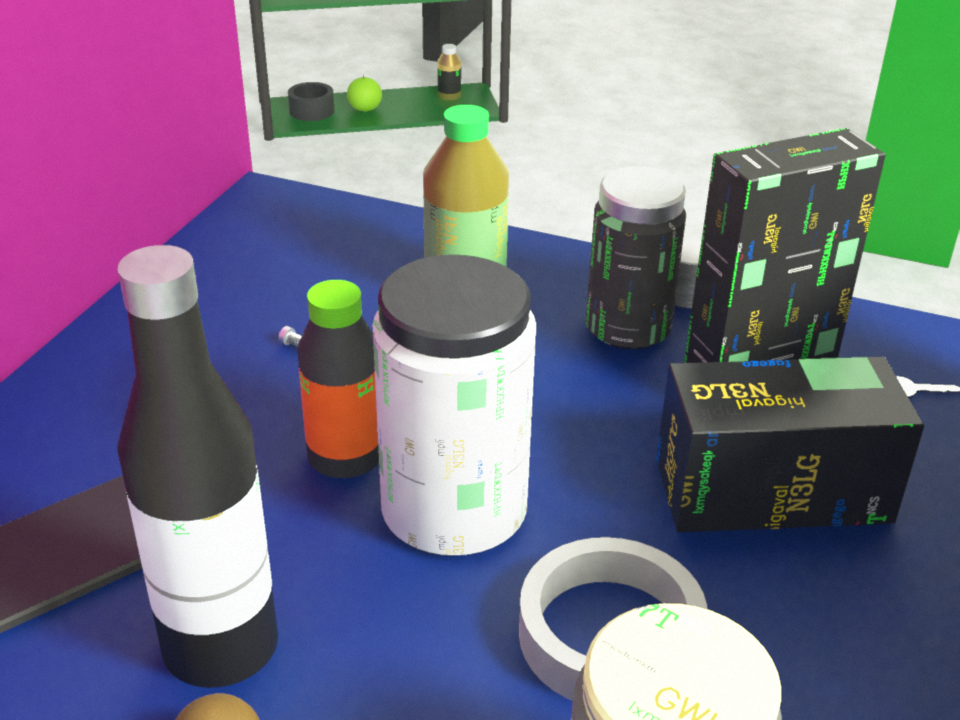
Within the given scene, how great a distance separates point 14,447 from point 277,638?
0.782 feet

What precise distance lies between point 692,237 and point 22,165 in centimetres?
167.2

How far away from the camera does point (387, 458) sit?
2.163 ft

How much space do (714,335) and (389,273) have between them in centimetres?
27.5

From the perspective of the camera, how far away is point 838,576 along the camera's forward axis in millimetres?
675

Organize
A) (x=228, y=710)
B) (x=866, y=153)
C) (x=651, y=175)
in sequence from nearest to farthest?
(x=228, y=710)
(x=866, y=153)
(x=651, y=175)

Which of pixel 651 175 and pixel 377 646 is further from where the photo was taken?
pixel 651 175

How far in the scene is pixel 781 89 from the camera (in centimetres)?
285.1

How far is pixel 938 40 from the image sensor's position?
6.564 feet

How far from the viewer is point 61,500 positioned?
2.347ft

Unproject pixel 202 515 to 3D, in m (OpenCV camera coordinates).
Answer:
(-0.124, 0.069, 0.540)

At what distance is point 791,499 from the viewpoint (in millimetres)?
690

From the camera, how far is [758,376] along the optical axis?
69.7 cm

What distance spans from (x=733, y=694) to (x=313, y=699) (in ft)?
0.761

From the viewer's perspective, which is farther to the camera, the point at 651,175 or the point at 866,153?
the point at 651,175

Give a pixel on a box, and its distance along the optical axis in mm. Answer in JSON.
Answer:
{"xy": [782, 248], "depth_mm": 724}

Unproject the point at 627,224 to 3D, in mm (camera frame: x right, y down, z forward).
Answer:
(96, -88, 787)

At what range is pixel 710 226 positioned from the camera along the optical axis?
733 mm
